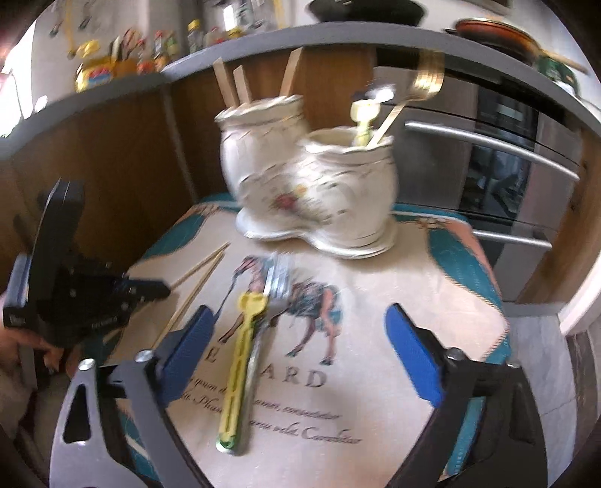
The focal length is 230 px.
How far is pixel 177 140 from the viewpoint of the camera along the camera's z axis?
1.613ft

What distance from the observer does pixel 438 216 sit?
0.27m

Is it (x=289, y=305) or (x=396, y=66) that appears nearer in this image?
(x=289, y=305)

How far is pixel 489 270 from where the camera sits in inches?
7.62

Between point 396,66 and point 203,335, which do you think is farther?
point 396,66

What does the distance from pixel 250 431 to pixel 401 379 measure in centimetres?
11.1

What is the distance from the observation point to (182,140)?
1.628ft

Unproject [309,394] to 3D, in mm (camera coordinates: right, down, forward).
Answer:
(8, 102, 135)

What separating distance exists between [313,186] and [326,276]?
0.09 meters

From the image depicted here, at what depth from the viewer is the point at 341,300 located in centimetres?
19.7

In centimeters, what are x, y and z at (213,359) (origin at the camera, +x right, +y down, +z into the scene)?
(-6.8, 9.1, 16.1)

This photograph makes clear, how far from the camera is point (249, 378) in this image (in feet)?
0.49

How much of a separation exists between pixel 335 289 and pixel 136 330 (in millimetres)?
205

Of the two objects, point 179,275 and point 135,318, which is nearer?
point 135,318

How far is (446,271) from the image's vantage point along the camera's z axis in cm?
20.0

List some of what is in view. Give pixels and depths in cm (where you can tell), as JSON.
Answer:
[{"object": "counter", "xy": [113, 86]}, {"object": "cloth", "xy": [376, 338], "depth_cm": 16.3}, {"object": "fork", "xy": [274, 289], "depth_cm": 21.5}, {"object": "oven", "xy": [507, 169]}]

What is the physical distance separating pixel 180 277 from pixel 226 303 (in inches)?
2.95

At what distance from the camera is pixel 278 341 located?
173 millimetres
